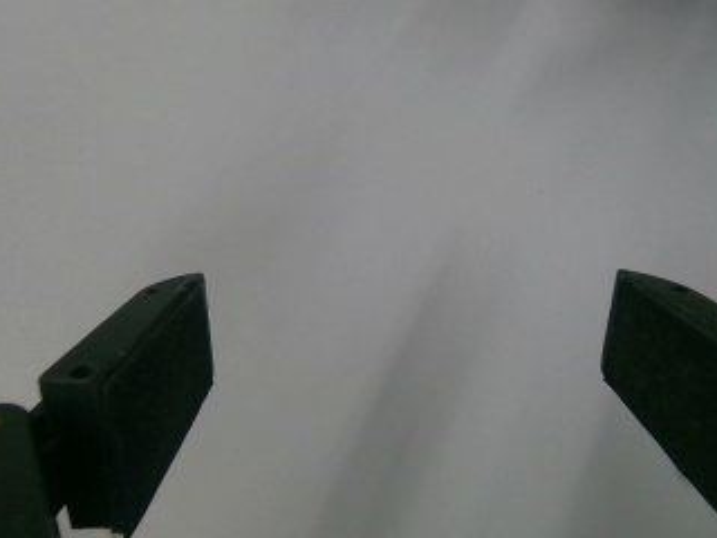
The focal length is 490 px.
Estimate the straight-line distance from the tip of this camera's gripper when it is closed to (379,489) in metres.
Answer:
0.085

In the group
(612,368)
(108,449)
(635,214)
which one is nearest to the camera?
(108,449)

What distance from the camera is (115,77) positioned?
10.51 inches

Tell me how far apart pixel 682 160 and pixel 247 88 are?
195 mm

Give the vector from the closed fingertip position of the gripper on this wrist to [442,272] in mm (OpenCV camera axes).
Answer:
(23, -6, 75)

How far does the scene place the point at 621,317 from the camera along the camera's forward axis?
0.303 feet

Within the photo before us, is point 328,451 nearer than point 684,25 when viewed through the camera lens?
Yes

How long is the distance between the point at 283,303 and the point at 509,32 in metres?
0.161

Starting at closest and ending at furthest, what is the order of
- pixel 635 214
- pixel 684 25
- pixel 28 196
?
pixel 635 214
pixel 684 25
pixel 28 196

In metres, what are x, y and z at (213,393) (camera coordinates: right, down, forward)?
(-0.057, 0.049, 0.190)

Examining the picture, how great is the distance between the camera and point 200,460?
18.2cm

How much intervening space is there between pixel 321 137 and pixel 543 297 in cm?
11.9

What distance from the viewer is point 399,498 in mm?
163

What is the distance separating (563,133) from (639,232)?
0.166ft

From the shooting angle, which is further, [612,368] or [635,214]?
[635,214]

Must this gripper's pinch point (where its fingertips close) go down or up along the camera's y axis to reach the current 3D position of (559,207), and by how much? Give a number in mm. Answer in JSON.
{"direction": "up", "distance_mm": 31}

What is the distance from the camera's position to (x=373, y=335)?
18.5cm

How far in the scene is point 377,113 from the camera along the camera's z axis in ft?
0.728

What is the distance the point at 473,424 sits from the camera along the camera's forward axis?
167mm

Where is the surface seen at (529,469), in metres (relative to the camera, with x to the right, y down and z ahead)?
(0.056, 0.066, 0.158)

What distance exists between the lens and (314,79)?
237mm

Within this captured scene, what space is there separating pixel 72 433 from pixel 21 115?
279 mm

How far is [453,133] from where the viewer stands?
0.689 feet

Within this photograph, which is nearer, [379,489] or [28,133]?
[379,489]

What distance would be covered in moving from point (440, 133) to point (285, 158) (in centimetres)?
7.0

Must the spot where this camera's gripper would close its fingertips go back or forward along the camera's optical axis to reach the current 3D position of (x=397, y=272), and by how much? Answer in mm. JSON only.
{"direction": "forward", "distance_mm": 79}

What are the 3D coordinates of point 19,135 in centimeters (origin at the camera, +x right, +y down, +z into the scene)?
(-18.8, -7.4, 26.6)
